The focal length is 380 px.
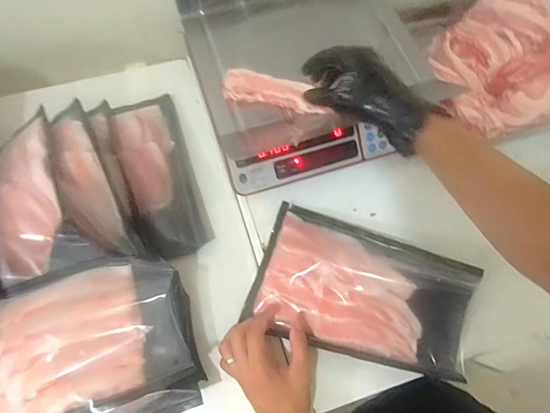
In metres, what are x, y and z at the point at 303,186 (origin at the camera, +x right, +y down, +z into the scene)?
(0.046, -0.032, 0.613)

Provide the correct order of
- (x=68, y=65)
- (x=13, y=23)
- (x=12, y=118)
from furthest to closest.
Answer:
(x=68, y=65), (x=13, y=23), (x=12, y=118)

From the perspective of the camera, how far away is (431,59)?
28.18 inches

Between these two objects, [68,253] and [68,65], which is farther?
[68,65]

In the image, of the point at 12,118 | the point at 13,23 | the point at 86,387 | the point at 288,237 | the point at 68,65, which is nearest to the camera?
the point at 86,387

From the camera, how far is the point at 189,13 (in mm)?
619

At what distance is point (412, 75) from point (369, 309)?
1.197 ft

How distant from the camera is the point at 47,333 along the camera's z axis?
0.426 meters

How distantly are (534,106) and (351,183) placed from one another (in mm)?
347

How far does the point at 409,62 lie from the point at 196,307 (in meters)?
0.498

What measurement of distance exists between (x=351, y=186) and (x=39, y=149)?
0.463 m

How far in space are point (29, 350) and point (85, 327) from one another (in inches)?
2.28

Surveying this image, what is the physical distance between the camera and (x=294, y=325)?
483 mm

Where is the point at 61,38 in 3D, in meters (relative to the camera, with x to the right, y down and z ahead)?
(-0.435, -0.342, 0.773)

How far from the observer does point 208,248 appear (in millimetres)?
580

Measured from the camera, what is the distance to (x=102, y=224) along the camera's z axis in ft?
1.656

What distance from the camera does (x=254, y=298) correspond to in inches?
21.37

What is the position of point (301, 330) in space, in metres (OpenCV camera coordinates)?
(0.033, 0.156, 0.479)

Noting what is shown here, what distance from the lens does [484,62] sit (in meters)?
0.700

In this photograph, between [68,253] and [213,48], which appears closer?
[68,253]

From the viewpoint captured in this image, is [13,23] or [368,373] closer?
[368,373]

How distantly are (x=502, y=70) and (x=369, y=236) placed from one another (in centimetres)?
39.4

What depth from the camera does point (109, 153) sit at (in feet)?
1.911
